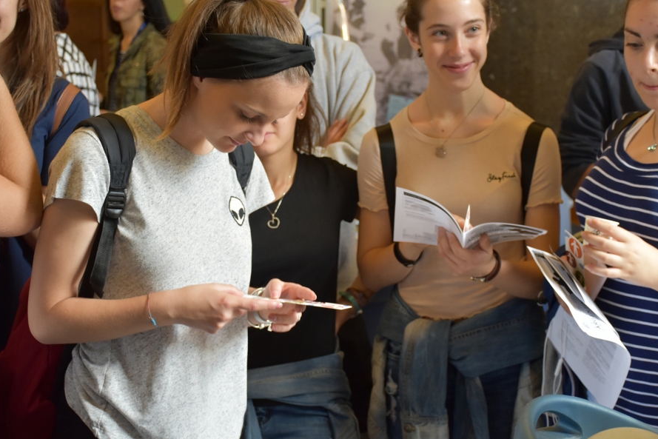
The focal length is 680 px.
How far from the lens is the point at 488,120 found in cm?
193

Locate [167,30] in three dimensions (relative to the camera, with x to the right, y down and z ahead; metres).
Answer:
(-0.34, -0.40, 1.45)

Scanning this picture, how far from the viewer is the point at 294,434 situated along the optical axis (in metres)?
1.86

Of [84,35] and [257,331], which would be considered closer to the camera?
[257,331]

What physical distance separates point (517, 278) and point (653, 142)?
0.47 metres

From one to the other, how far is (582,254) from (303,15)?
1714mm

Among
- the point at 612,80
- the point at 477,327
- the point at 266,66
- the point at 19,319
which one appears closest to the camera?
the point at 266,66

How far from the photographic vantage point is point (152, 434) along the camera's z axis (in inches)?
52.4

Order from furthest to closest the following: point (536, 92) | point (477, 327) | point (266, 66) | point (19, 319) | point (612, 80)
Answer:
point (536, 92) → point (612, 80) → point (477, 327) → point (19, 319) → point (266, 66)

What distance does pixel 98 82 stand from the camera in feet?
12.2

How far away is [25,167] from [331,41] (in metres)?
1.67

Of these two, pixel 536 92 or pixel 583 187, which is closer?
pixel 583 187

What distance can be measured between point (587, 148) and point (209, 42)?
1575mm

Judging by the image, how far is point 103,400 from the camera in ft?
4.32

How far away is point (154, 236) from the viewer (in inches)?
50.7

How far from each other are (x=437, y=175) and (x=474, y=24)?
1.38 ft

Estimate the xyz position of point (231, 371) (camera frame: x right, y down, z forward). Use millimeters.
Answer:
(-208, 322, 1451)

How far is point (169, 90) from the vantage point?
4.38ft

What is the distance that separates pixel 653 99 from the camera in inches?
58.5

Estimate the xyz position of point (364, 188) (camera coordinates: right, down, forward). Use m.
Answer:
(0.10, -0.09, 1.95)

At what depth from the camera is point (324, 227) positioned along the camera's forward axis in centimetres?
191

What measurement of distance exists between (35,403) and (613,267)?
1212mm

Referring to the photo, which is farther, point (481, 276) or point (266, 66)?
point (481, 276)
